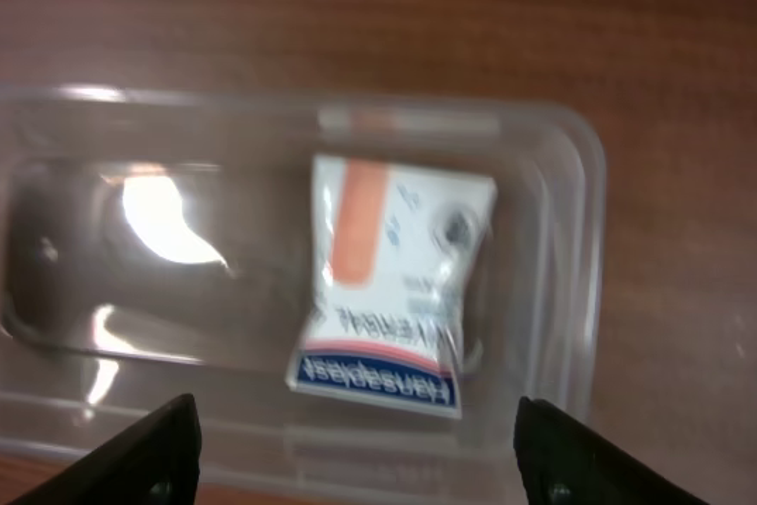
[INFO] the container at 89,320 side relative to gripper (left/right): Left
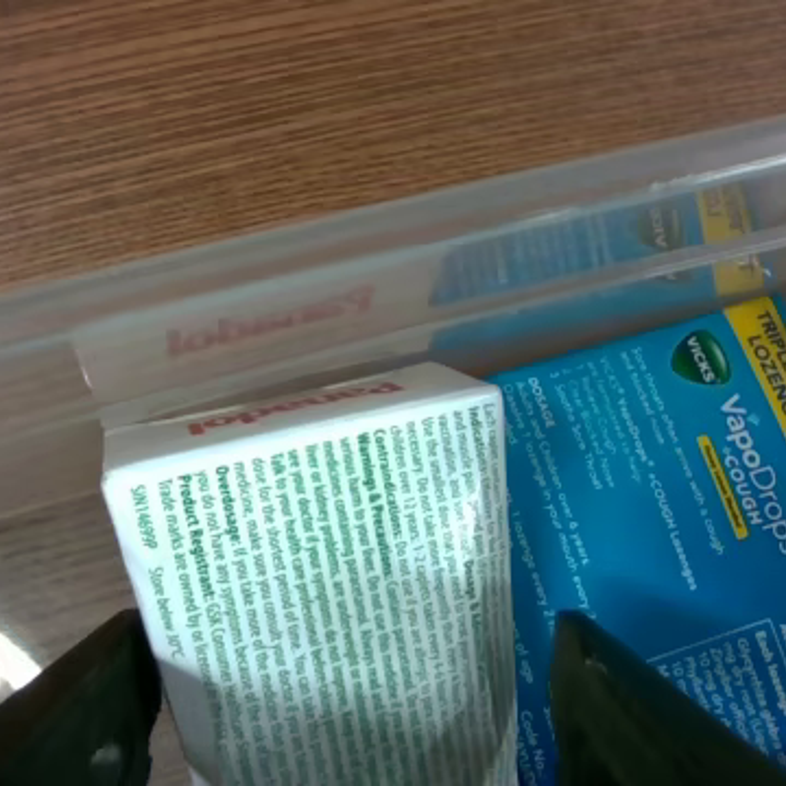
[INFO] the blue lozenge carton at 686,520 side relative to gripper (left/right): Right
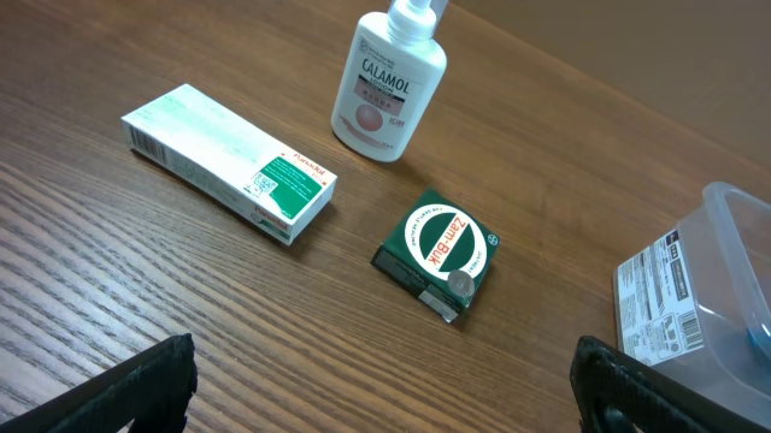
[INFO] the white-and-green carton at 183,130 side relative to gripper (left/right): Left
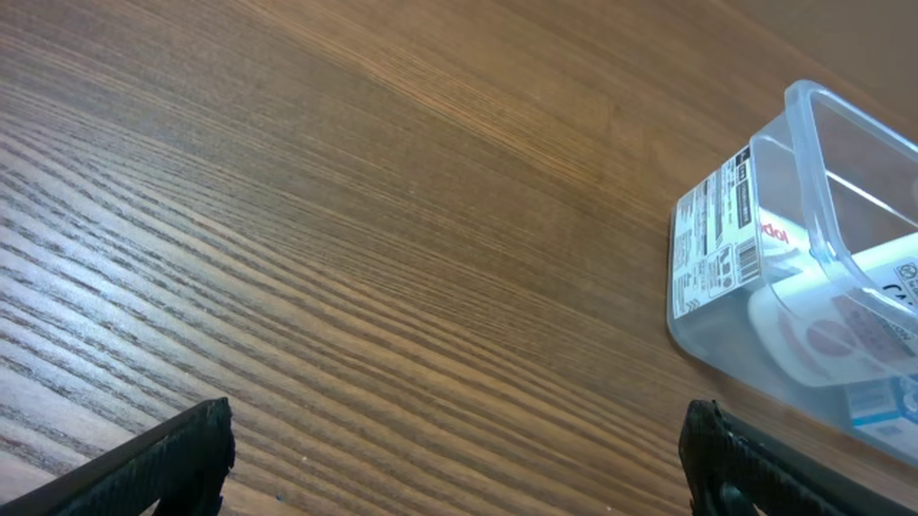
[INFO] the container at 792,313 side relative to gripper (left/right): Right
